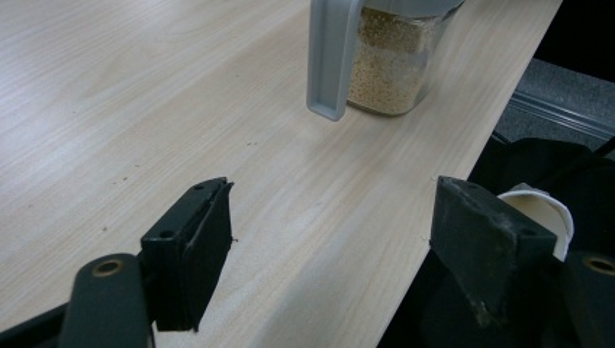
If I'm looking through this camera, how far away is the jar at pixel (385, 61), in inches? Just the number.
6.8
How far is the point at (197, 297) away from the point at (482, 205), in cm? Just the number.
7.3
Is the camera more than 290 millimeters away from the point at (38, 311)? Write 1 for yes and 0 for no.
0
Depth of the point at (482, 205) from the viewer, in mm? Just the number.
79
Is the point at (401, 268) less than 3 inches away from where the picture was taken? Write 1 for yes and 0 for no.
0
